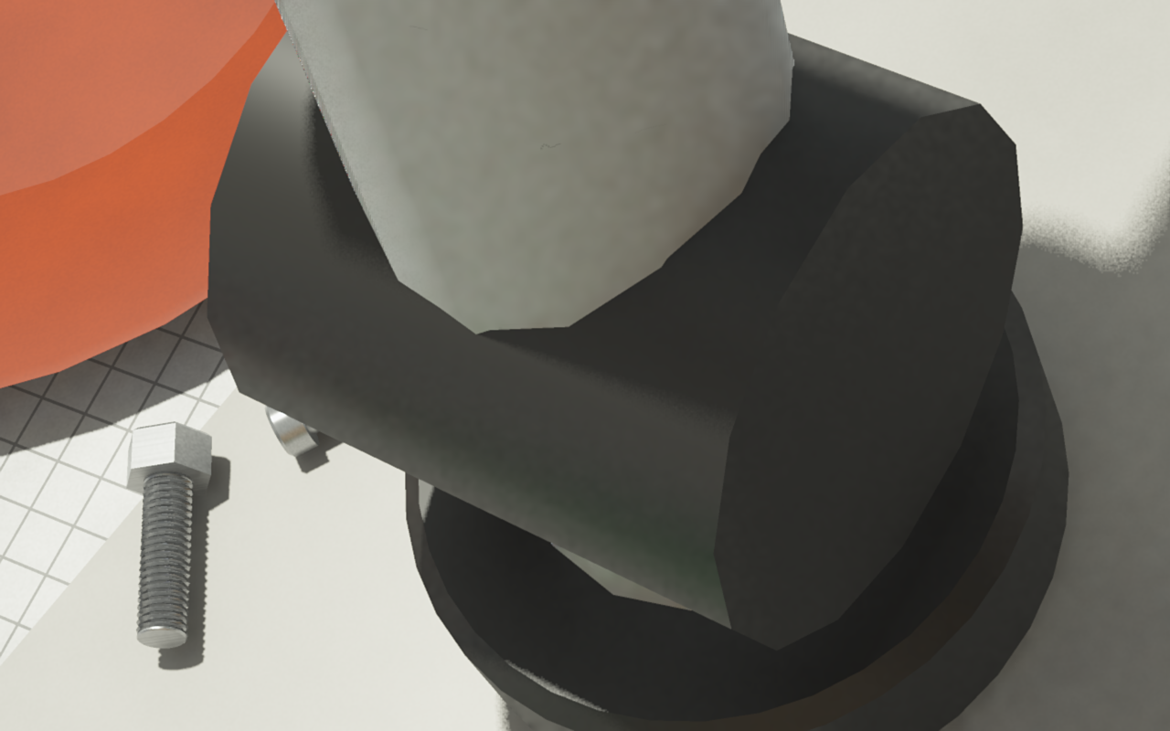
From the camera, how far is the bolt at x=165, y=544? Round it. 23 inches
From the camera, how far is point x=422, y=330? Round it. 18 inches
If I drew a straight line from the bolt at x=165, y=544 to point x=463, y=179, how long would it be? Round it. 8 inches
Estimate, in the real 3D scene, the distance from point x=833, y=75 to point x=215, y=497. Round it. 8 inches
